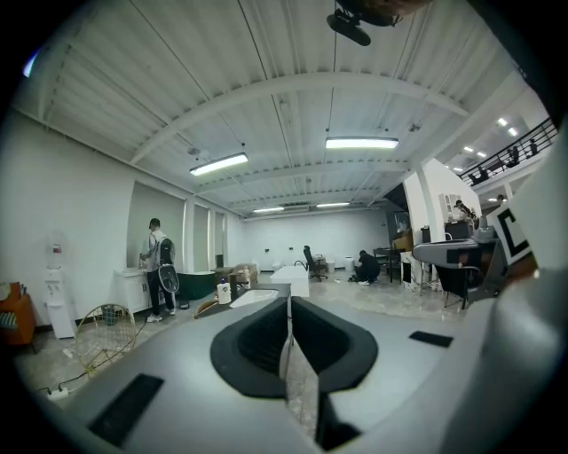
What's the depth of the spot at pixel (x=183, y=288) in this frame? (in m)
Answer: 2.37 metres, roughly.
What's the depth of the spot at pixel (x=254, y=256) in this frame? (in m)
Answer: 5.53 metres, roughly.
What's the depth of the spot at pixel (x=185, y=219) in this frame? (in m)
Answer: 3.13 metres, roughly.
What's the depth of the spot at pixel (x=315, y=293) in this frame? (in m)
Answer: 2.93 metres, roughly.
